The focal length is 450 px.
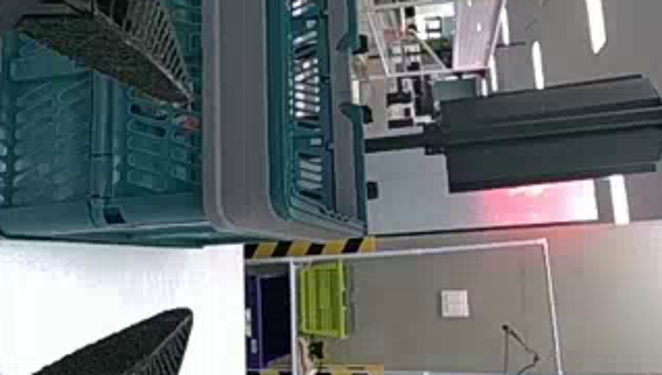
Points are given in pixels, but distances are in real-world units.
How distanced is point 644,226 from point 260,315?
1787mm

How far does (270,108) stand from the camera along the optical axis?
310 mm

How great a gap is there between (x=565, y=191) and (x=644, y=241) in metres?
0.411

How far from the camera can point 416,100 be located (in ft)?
14.892

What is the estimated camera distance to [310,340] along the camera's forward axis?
6.781ft

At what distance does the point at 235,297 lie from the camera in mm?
711

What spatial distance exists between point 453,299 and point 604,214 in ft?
5.226

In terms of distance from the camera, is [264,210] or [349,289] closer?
[264,210]

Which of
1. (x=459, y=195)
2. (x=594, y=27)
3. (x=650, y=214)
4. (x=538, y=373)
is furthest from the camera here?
(x=594, y=27)

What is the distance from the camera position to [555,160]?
1498 mm

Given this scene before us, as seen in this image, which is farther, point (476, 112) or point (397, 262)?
point (397, 262)

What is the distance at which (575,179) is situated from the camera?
154.2 centimetres

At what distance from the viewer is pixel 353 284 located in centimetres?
230.1

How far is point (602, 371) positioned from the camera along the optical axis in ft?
6.271

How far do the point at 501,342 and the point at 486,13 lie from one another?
1.489m

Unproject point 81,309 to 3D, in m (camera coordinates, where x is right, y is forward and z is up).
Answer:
(-0.227, 0.426, -0.113)

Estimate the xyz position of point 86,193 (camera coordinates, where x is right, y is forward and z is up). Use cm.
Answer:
(-17.5, 33.7, -0.5)

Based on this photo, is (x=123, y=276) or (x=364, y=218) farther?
(x=364, y=218)

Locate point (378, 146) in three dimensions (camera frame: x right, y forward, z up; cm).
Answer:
(16.9, 156.6, 14.3)

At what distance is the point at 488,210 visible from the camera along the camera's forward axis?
7.196 feet

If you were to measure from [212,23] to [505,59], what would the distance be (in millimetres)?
6524

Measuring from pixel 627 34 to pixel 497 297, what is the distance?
2.795m

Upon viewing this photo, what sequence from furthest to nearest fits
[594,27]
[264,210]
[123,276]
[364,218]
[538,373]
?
[594,27]
[538,373]
[364,218]
[123,276]
[264,210]
